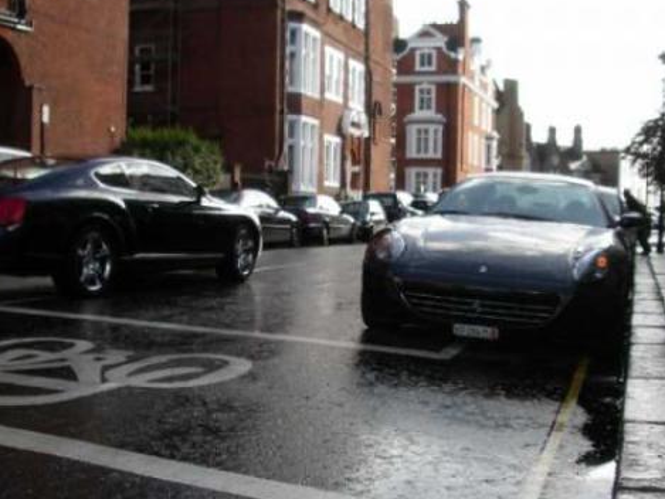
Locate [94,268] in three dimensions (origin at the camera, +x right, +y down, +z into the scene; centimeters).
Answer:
(-252, 20, 1153)

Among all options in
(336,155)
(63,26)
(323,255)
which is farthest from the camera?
(336,155)

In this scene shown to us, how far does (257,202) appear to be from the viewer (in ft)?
77.4

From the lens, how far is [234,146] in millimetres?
41675

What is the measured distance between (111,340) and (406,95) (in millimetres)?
70914

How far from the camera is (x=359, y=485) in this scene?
4.66m

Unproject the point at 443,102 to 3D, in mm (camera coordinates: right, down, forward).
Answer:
(7773, -10319, 77517)

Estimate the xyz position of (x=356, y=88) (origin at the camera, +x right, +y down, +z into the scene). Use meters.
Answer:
(1.11, -7.40, 50.62)

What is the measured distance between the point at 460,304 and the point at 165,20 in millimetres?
36229

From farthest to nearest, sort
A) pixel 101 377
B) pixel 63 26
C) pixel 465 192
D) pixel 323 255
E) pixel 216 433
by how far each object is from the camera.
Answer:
pixel 63 26
pixel 323 255
pixel 465 192
pixel 101 377
pixel 216 433

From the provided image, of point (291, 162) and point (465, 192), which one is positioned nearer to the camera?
point (465, 192)

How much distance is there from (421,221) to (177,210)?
4.29 metres

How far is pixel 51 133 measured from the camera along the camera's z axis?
24.9 meters

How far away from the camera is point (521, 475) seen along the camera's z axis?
493 cm

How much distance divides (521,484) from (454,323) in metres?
3.46

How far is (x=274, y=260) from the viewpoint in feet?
62.6

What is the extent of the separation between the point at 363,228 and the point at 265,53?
11089mm

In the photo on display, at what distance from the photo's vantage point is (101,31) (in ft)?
89.3

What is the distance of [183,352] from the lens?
7.99 meters

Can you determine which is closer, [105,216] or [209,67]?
[105,216]

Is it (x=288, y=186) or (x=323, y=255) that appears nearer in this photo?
(x=323, y=255)

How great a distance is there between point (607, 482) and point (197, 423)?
6.93 feet

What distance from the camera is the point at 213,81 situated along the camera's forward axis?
138ft
